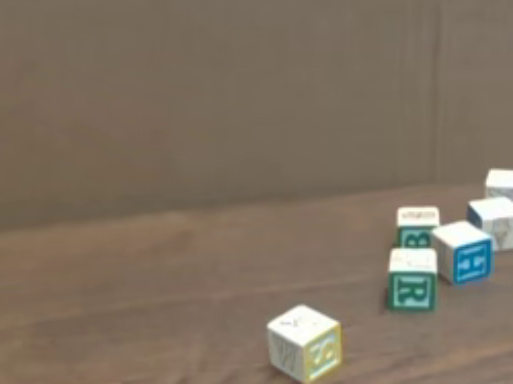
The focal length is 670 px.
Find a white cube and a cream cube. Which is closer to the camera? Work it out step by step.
White cube: at (304, 333), depth ≈ 37.8 cm
Cream cube: at (491, 214), depth ≈ 48.5 cm
Depths: 37.8 < 48.5
Closer: white cube
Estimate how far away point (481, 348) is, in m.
0.400
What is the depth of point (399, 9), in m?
0.550
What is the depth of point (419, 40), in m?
0.562
